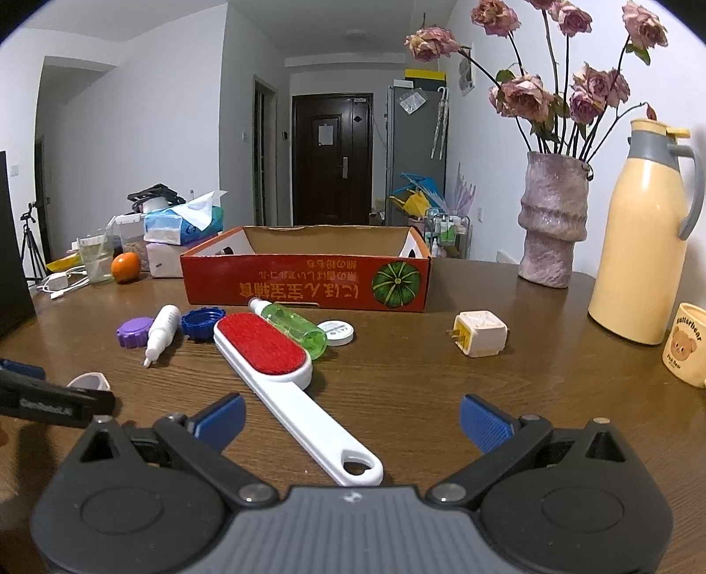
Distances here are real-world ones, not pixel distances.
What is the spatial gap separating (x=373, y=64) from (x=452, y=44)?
15.189 feet

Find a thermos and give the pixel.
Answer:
(640,247)

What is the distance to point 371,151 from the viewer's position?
4337mm

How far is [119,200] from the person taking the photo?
8.434 feet

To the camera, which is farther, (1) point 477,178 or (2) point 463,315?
(1) point 477,178

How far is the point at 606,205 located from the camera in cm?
62.4

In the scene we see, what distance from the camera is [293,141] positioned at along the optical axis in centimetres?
432.2

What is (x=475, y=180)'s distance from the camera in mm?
1879

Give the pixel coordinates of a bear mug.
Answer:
(686,348)

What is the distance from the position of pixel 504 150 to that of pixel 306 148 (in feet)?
12.316

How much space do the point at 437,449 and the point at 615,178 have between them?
827mm

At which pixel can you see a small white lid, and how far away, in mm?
(336, 332), 339 mm

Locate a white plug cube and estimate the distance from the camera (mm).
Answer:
(479,332), 302 mm

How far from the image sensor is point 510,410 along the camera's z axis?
9.38 inches

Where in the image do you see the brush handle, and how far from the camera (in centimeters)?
(317, 433), 19.6 centimeters

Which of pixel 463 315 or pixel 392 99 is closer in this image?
pixel 463 315

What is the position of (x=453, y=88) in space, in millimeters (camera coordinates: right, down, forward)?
(849, -1976, 2229)

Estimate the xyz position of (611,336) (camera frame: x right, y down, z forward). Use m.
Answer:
(0.357, 0.024, 0.353)

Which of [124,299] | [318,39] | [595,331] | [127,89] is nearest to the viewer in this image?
[595,331]

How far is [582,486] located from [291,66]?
5.169m

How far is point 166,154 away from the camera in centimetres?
239.1

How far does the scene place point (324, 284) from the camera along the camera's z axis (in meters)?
0.401
